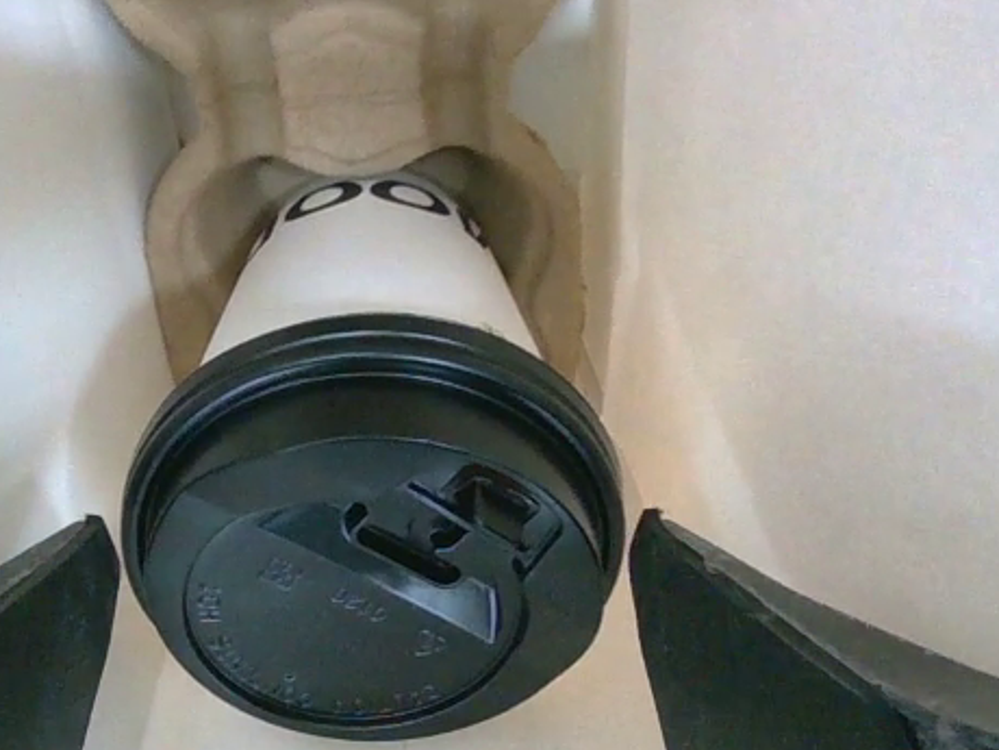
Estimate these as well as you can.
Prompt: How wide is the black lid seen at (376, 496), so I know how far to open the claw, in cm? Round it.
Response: roughly 7 centimetres

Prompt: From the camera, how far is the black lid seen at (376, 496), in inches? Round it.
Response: 5 inches, roughly.

